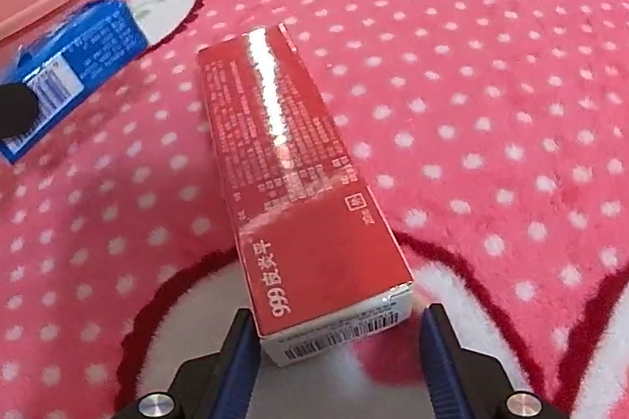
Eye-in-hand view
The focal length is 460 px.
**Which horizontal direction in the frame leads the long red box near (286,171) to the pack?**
left

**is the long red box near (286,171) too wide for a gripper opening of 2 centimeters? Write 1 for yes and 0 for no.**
1

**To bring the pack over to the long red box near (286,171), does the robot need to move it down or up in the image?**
down

